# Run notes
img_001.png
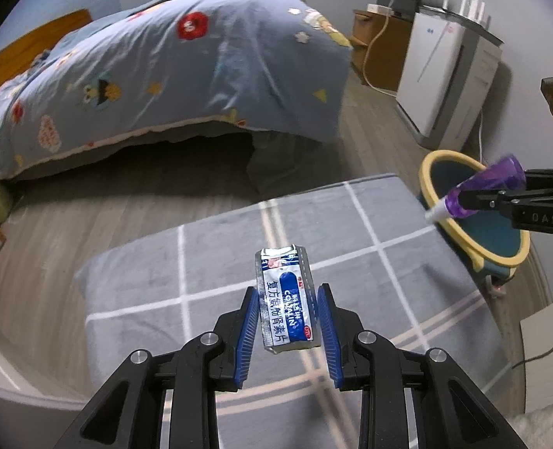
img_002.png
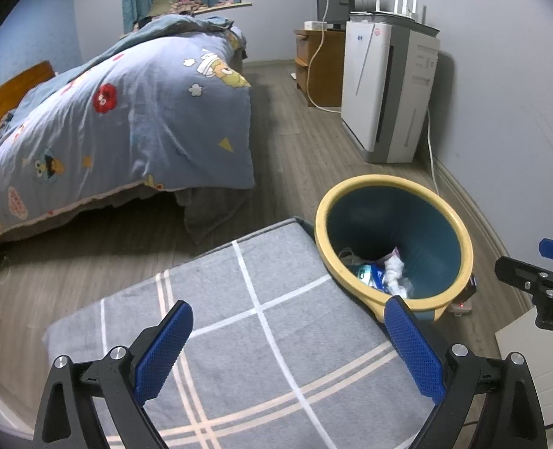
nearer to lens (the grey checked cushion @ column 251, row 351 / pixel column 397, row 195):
grey checked cushion @ column 251, row 351
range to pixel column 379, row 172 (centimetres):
85.2
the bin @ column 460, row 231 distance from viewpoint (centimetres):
30.8
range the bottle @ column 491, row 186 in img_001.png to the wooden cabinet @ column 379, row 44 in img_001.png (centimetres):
134.2
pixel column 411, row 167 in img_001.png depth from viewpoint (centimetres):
74.2
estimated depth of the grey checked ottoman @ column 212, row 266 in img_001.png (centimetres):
27.7
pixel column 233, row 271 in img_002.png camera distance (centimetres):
33.0
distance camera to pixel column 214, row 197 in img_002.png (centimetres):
64.4
